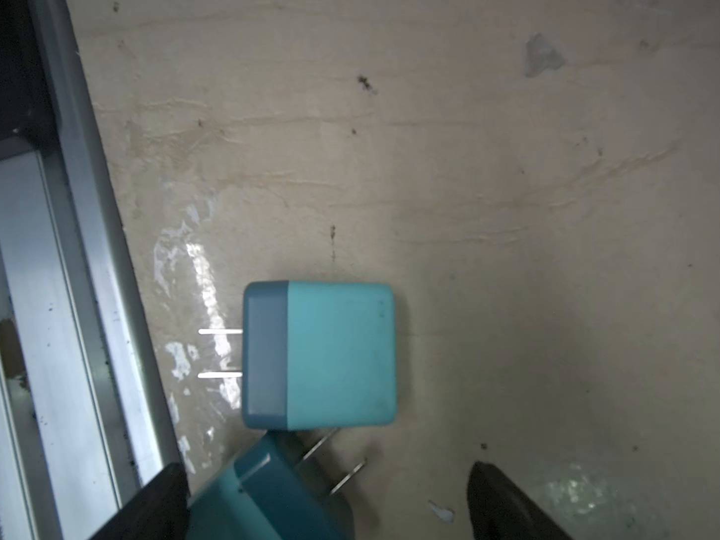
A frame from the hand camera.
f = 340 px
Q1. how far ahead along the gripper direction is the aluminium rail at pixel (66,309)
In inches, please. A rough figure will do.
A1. 2 in

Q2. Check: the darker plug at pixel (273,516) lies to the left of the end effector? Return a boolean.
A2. true

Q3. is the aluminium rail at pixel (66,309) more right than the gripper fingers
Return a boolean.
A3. false

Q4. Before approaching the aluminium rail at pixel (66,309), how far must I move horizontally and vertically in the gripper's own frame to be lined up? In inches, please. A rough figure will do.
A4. left: 4 in, up: 1 in

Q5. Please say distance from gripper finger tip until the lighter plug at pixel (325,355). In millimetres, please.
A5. 34 mm

